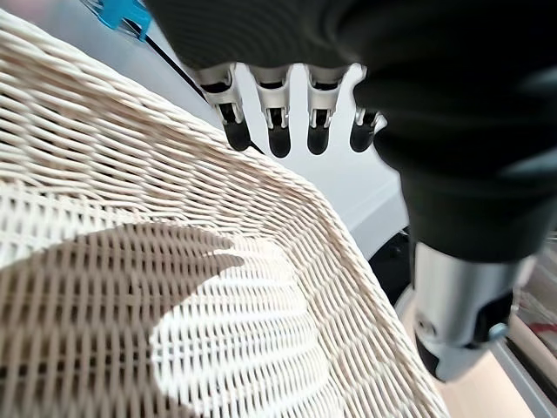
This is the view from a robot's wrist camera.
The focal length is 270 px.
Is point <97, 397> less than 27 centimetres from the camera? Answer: yep
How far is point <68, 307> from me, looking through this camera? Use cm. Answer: about 13.1 centimetres
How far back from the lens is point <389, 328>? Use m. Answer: about 0.231 metres
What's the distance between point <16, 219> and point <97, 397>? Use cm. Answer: about 9.9 centimetres
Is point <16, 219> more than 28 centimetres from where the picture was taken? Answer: nope
